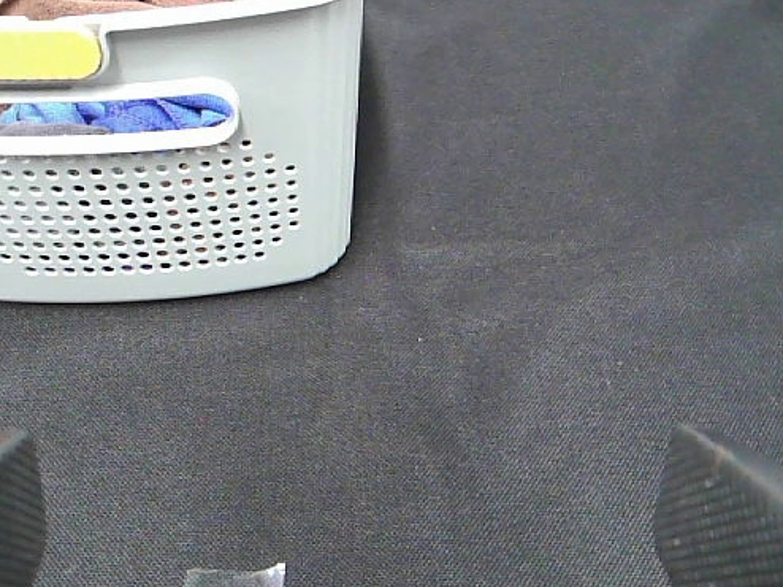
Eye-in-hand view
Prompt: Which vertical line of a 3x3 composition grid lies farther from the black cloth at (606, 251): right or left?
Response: left

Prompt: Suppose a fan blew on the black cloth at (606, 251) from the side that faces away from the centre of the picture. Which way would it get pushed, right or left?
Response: left

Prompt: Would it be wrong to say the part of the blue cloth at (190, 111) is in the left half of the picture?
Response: no

